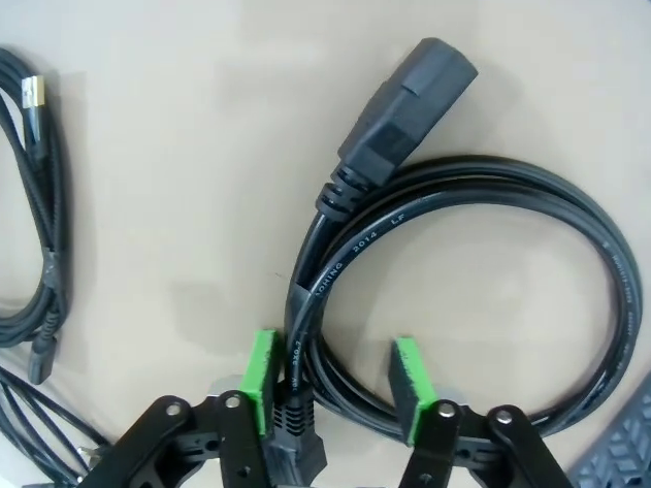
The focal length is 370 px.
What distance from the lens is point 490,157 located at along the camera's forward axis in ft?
0.368

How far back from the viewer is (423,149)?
11.4cm

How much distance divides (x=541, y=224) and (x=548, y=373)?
74 mm

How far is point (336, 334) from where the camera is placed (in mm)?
143

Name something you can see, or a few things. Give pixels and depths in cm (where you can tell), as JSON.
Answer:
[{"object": "coiled cable", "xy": [481, 193]}, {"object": "big connector", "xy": [407, 94], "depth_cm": 9.2}]

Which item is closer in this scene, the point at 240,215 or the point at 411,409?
the point at 411,409

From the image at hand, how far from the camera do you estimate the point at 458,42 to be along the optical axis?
0.100 meters

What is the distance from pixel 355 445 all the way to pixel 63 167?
0.606ft

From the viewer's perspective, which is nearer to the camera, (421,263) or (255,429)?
(255,429)

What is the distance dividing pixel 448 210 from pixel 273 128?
63 millimetres

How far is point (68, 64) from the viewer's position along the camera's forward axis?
0.111m

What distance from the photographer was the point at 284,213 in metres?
0.126

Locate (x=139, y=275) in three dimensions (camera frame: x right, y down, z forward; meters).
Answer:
(-0.076, 0.013, 0.141)

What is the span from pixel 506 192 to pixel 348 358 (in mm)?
87

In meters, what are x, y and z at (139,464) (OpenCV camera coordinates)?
(-0.045, 0.053, 0.071)

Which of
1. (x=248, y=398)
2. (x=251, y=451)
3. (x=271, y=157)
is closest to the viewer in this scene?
(x=251, y=451)

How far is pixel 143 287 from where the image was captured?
0.470 ft

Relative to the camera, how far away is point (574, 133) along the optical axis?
105 mm
